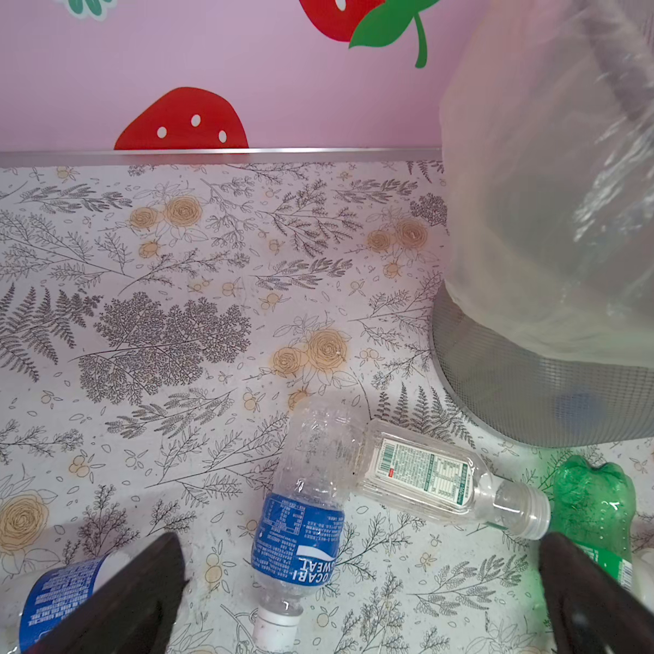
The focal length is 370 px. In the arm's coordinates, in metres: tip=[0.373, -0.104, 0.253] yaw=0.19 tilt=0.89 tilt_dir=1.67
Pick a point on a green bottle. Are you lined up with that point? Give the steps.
Green bottle: at (593, 494)
Where the gripper would land if lowered vertically: (334, 533)
Offset right in the picture ≈ 0.220 m
Offset up in the picture ≈ 0.025 m
Picture right, in the arm's axes = (cos(yaw), sin(yaw)) = (cos(0.19), sin(0.19)) = (0.982, 0.189)
Picture up, in the arm's axes = (-sin(yaw), cos(yaw)) = (-0.189, 0.982)
Move = offset right · picture right + offset up · picture up = 0.220 · (0.982, 0.189) + 0.025 · (-0.189, 0.982) = (0.211, 0.066) m
Goal = tip + move = (0.373, -0.104) + (0.211, 0.066) = (0.584, -0.038) m
Distance to move = √(0.211² + 0.066²) = 0.221 m
Lined up (within 0.02 m)? 0.221 ≥ 0.02, so no
